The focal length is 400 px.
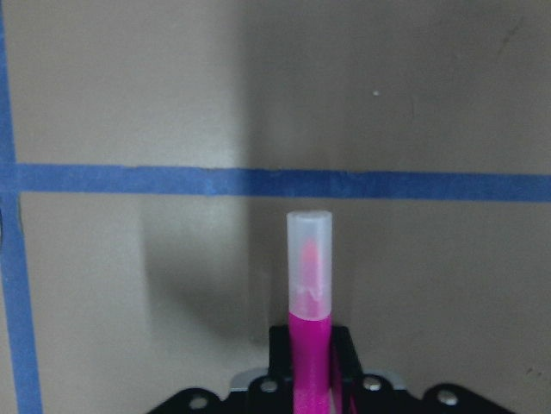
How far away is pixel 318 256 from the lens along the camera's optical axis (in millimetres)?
141

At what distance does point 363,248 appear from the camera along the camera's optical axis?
148 millimetres

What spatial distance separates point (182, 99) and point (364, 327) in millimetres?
108

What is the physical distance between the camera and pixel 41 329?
15.3 cm

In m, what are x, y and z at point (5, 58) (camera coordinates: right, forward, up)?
(-0.092, 0.134, 0.050)

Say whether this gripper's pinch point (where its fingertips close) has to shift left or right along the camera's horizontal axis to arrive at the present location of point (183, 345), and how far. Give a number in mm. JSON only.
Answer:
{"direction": "left", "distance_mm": 49}

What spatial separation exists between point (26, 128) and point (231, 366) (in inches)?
4.55

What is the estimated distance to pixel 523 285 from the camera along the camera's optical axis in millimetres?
152

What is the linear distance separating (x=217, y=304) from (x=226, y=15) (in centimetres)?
10.3

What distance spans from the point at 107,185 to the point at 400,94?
10.8 centimetres

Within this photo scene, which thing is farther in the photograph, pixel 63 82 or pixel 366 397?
pixel 63 82

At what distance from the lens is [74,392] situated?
0.520 ft

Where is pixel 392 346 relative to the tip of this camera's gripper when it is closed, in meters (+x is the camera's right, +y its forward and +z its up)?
(0.032, -0.004, 0.004)

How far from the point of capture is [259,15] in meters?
0.132

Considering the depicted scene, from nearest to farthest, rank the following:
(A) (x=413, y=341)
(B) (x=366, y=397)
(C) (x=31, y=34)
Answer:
(B) (x=366, y=397), (C) (x=31, y=34), (A) (x=413, y=341)

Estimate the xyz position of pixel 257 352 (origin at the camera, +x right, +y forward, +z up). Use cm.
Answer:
(-0.8, 15.6, -5.7)

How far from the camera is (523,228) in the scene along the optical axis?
0.148m

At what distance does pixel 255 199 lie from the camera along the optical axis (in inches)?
5.68

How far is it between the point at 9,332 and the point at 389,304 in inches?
5.78

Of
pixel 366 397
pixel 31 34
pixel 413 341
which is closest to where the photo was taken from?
pixel 366 397

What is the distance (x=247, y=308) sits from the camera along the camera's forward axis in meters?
0.153

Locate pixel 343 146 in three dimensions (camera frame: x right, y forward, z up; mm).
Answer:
(23, 141, 21)

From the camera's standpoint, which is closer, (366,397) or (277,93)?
(366,397)

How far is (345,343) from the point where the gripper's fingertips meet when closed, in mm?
24

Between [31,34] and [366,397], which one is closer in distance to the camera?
[366,397]

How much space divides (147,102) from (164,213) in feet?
0.129
